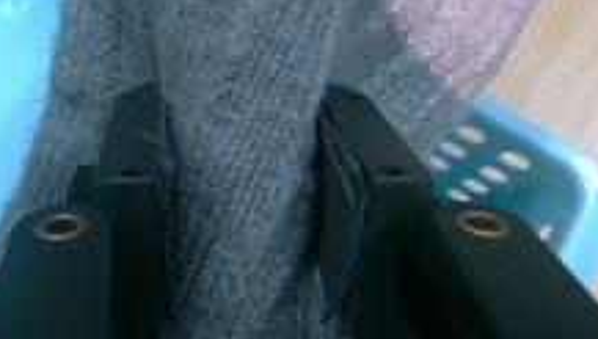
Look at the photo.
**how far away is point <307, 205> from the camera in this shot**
10.0 cm

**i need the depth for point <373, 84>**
12.3 cm

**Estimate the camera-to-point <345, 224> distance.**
8.9 cm

